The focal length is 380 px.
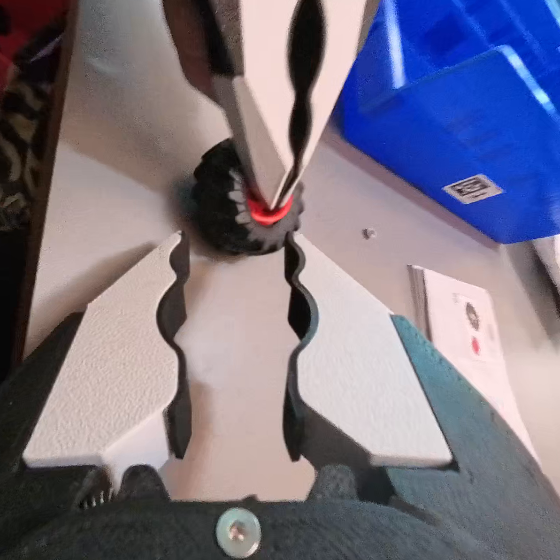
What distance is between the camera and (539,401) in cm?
40.1

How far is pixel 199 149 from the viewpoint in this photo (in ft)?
0.612

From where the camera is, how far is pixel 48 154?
0.144 meters

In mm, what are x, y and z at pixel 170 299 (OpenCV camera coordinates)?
(-30, 5, 98)

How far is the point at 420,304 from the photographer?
29.1 cm

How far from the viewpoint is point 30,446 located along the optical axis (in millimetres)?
60

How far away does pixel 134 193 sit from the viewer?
15.6 cm

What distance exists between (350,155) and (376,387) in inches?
9.30

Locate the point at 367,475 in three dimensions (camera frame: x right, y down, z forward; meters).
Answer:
(0.014, 0.033, 0.067)

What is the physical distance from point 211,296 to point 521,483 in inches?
5.10

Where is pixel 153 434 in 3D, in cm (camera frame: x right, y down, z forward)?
(-2.3, 2.8, 6.7)

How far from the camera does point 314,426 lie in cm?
7.2

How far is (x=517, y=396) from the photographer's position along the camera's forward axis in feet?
1.211

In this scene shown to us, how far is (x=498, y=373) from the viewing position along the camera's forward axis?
34.8 centimetres
